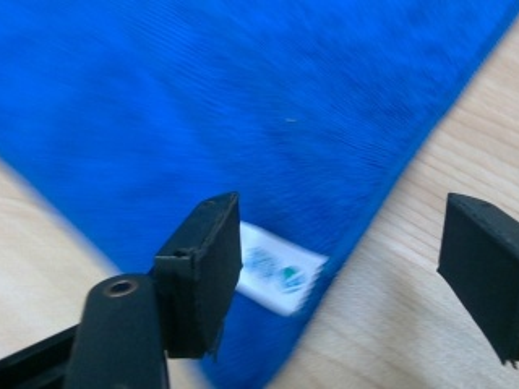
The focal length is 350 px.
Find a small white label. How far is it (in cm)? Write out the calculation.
Pixel: (281, 266)
Endpoints: (257, 301), (283, 240)
Apparent size = √((283 − 257)² + (301 − 240)²) = 66 px
Physical size ≈ 2.4 cm
Distance = focal length × physical size ÷ apparent size = 350 × 2.4 ÷ 66 = 12.7 cm
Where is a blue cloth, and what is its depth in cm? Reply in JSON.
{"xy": [153, 104], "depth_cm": 16.0}
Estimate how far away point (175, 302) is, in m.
0.068
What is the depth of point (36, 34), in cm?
18.2
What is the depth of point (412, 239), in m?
0.135
